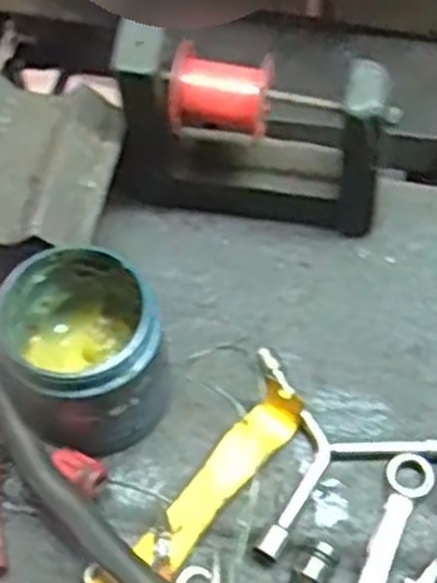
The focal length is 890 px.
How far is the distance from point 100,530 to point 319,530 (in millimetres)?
132

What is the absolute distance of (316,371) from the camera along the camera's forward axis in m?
0.589

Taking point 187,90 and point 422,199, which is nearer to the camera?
point 187,90

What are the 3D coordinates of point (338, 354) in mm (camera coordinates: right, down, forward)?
(81, 42, 596)

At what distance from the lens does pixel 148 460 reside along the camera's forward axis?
1.824 ft

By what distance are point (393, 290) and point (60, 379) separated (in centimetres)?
25.1

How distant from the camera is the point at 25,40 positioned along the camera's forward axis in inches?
46.57

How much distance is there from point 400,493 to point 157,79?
287mm

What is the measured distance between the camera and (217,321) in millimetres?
608

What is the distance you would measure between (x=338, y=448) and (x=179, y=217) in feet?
0.683

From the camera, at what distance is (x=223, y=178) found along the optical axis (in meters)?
0.627

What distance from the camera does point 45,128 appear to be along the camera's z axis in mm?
593

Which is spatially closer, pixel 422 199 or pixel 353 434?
pixel 353 434

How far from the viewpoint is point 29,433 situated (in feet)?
1.696

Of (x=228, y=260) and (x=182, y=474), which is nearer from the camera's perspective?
(x=182, y=474)

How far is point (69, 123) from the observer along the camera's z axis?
1.884ft

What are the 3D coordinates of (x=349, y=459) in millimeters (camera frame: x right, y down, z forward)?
(81, 104, 539)

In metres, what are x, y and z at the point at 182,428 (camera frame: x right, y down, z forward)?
(-0.023, 0.087, 0.562)

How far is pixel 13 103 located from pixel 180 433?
0.237 m

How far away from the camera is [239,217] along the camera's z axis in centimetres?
65.0

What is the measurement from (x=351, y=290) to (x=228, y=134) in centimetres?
13.8
